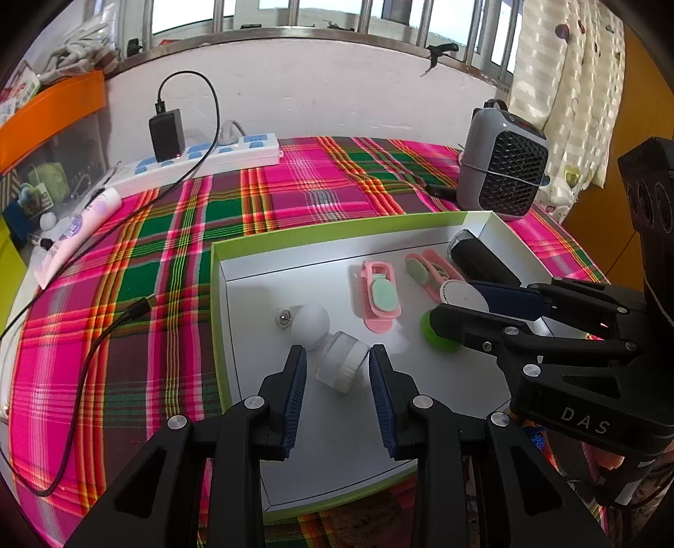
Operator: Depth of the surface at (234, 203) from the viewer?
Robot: 23.3 centimetres
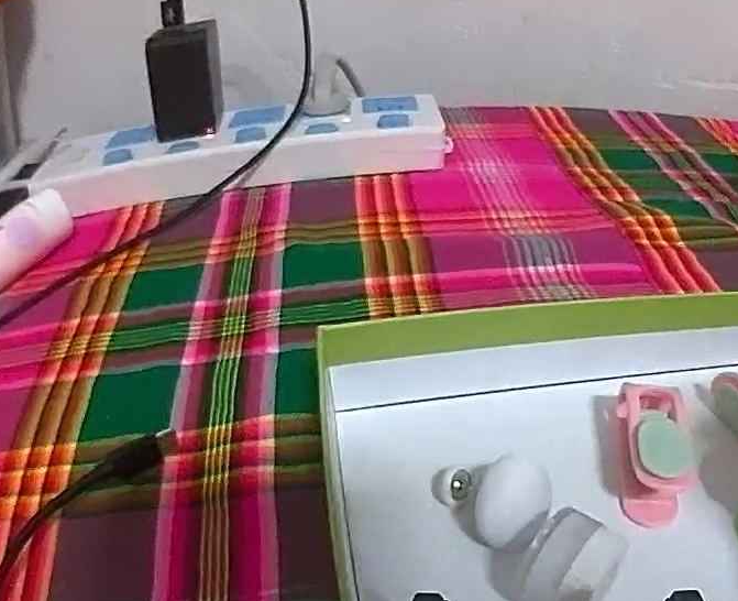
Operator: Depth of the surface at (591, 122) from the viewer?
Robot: 46.2 centimetres
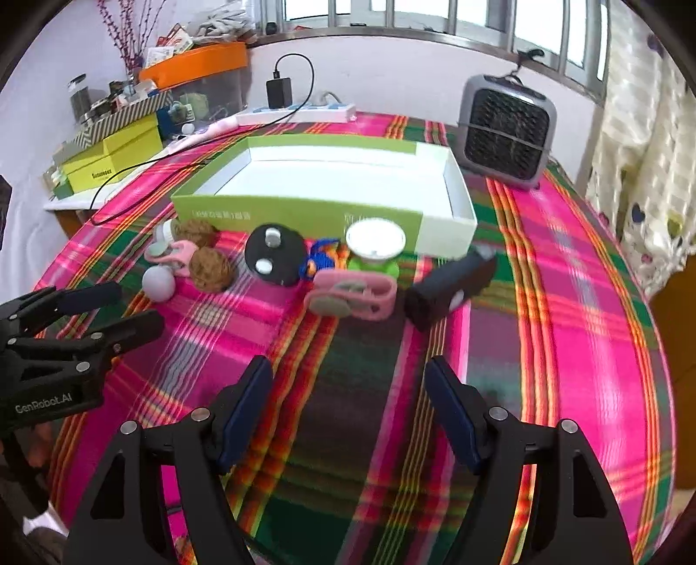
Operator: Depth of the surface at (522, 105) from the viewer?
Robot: 18.7 centimetres
